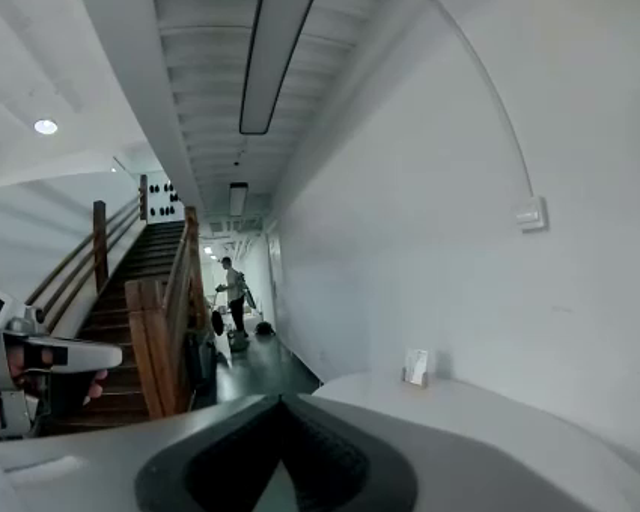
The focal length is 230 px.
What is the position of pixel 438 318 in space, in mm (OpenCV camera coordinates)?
(520, 257, 928)

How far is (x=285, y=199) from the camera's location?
2.97 m

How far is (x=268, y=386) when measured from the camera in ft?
7.63

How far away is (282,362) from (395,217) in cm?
271.0

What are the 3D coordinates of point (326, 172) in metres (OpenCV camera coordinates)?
(0.058, -0.677, 1.828)

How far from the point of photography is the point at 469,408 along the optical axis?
59.5 cm

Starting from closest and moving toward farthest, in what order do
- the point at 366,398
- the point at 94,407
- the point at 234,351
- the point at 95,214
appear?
the point at 366,398 → the point at 94,407 → the point at 95,214 → the point at 234,351

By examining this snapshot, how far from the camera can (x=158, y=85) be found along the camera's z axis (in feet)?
3.25

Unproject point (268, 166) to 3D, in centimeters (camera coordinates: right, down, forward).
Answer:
(-60.8, -112.2, 271.5)

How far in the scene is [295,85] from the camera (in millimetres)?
1513

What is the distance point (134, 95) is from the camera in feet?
3.15

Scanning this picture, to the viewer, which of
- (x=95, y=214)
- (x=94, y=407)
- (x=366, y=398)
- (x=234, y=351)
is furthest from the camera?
(x=234, y=351)

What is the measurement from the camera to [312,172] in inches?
81.58

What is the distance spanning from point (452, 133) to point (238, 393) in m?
2.77

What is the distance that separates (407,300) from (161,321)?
1.24 meters

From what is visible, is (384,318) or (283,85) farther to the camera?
(283,85)

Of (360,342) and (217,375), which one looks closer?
(360,342)

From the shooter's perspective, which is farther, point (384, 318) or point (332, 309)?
point (332, 309)

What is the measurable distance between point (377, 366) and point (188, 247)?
251.9 cm

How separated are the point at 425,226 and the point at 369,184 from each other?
47.3cm

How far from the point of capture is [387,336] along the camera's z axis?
1252mm

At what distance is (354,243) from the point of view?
60.51 inches

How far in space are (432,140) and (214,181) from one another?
2.70 m
